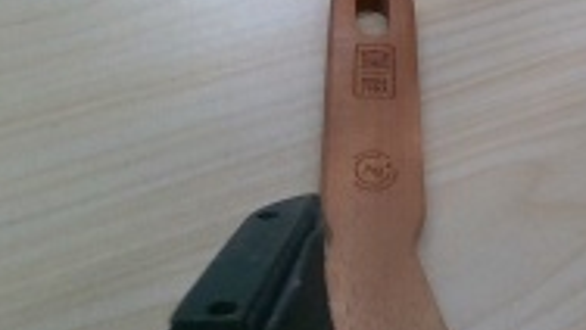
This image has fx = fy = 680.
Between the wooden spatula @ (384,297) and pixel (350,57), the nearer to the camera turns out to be the wooden spatula @ (384,297).
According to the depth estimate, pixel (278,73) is 0.191 m from the camera.
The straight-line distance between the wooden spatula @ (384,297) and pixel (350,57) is 0.070 m.
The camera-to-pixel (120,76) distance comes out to 0.192 m.
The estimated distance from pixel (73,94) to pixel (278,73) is 0.052 m.
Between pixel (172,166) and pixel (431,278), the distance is 0.069 m.
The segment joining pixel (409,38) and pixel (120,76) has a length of 0.078 m.
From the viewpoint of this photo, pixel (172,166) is 0.174 m away.
